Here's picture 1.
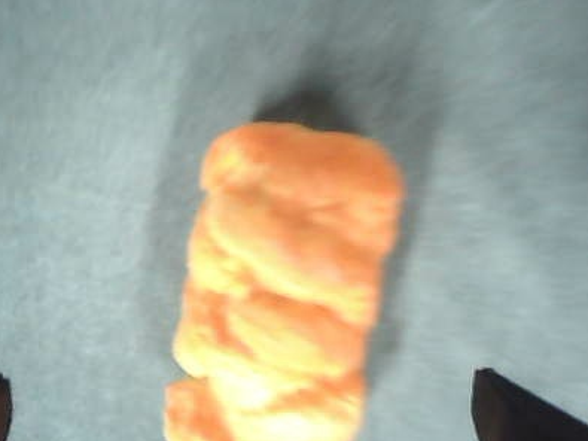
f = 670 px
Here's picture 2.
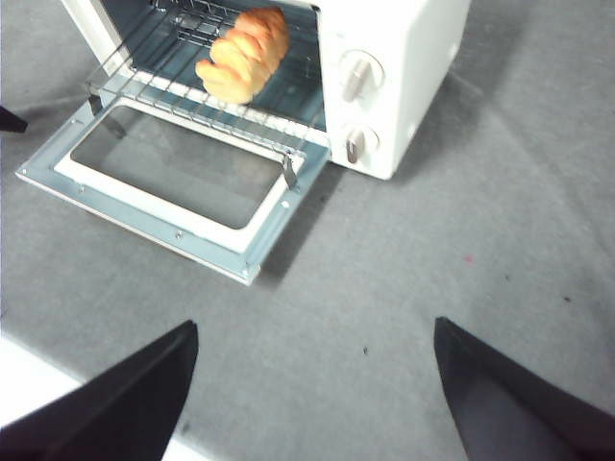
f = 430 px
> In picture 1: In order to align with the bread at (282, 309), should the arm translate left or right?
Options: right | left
right
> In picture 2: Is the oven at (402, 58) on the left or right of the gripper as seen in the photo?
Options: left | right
right
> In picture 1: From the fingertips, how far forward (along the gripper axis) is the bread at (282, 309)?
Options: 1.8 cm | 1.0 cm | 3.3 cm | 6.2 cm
6.2 cm
